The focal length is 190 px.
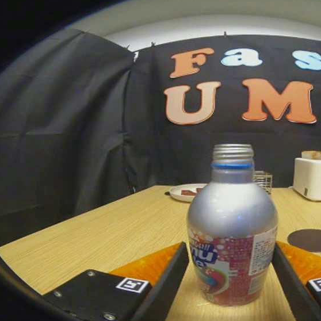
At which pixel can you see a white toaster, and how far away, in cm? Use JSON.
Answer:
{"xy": [318, 178], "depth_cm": 37.9}

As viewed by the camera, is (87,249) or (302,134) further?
(302,134)

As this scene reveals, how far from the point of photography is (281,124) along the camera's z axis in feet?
2.23

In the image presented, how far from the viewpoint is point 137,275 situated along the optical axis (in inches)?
3.84

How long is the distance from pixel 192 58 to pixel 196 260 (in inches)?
41.72

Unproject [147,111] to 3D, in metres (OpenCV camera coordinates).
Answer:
(-0.085, -0.306, 1.011)

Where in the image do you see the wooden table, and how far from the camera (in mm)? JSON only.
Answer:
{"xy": [109, 230], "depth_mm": 384}

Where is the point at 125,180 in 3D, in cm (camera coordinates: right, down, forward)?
(-19.7, 12.0, 101.5)

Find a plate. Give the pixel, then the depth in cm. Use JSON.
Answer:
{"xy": [179, 195], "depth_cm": 56.4}

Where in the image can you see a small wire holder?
[263,180]

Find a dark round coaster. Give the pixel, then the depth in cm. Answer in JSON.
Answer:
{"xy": [313, 240], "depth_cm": 20.5}

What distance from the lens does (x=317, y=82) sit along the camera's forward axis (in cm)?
57.8

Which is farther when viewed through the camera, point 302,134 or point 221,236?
point 302,134

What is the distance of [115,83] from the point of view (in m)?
0.99

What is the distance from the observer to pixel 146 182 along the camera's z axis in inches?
40.16

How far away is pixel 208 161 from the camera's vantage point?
84.6cm

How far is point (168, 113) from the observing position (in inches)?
37.44

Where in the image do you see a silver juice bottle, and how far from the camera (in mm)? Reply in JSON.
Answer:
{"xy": [231, 235], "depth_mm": 102}

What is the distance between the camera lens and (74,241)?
1.081ft

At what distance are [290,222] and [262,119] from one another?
0.58m

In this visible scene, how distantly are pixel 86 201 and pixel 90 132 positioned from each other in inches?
15.07

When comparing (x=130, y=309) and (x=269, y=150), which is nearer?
(x=130, y=309)

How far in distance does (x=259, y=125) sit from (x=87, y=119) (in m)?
0.82
